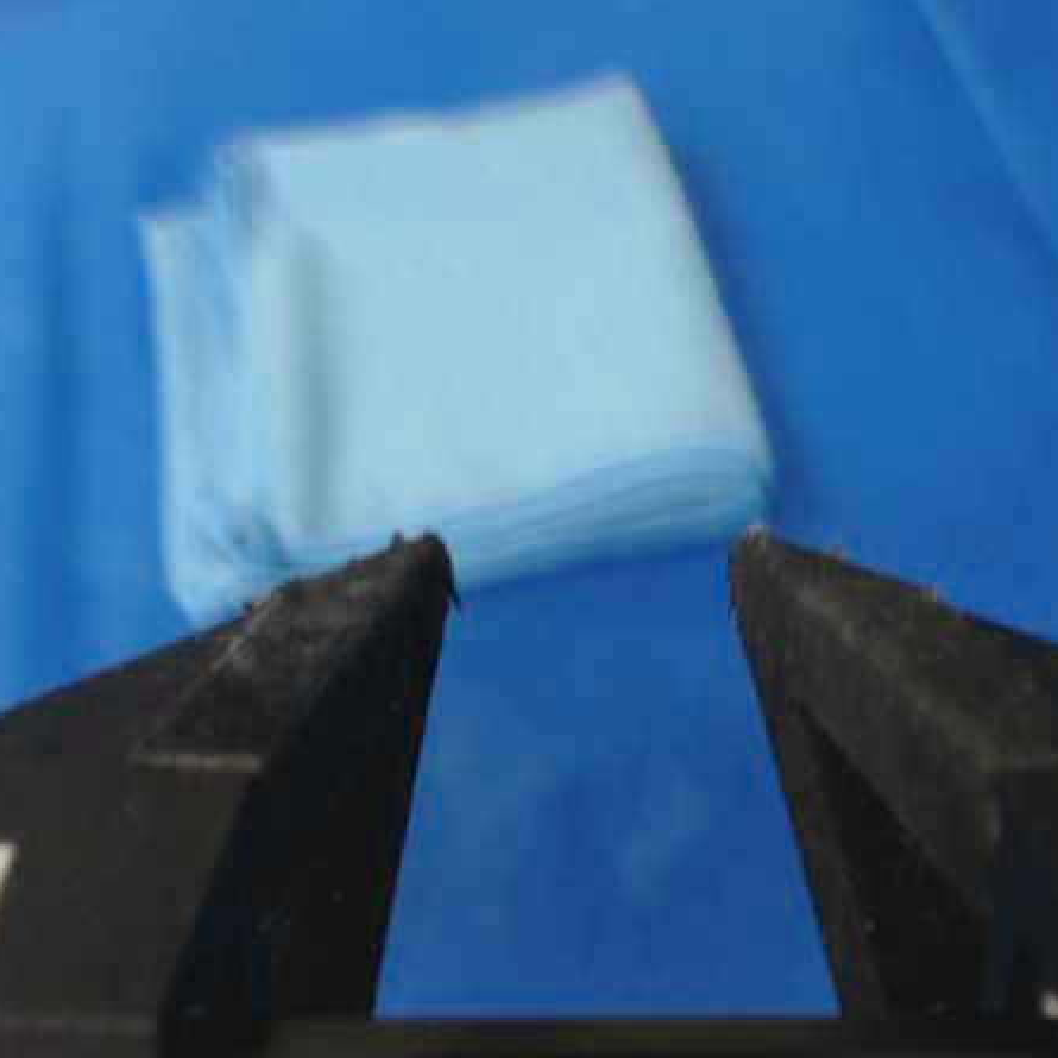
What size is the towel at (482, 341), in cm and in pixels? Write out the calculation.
Real span ≈ 14.9 cm
Endpoints: (159, 393), (720, 304)
Span in the image = √((720 − 159)² + (393 − 304)²) = 568 px
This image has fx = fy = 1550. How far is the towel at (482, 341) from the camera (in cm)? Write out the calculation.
Depth = focal length × real span ÷ span in the image = 1550 × 14.9 ÷ 568 = 40.7 cm
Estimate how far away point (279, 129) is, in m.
0.47
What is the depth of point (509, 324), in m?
0.41
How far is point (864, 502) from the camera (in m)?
0.37
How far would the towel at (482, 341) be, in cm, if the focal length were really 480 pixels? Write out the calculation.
Depth = focal length × real span ÷ span in the image = 480 × 14.9 ÷ 568 = 12.6 cm
